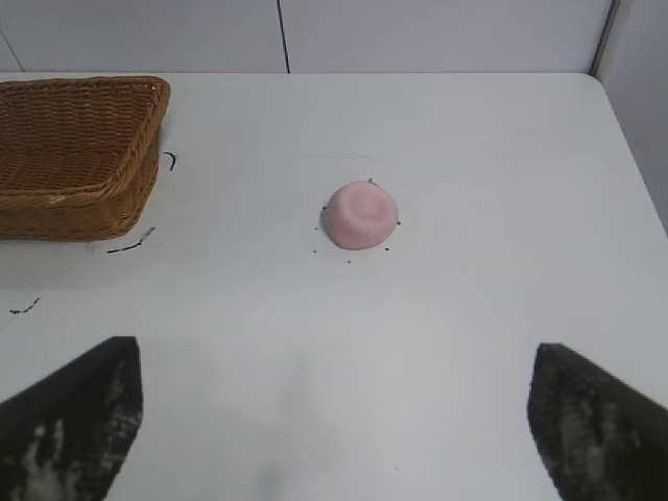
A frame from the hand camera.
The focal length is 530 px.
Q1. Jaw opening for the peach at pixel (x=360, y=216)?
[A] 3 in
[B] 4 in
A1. [A]

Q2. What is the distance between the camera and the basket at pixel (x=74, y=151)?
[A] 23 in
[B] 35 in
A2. [A]

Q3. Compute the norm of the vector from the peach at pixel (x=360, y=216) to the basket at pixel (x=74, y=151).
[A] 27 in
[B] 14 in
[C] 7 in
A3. [B]

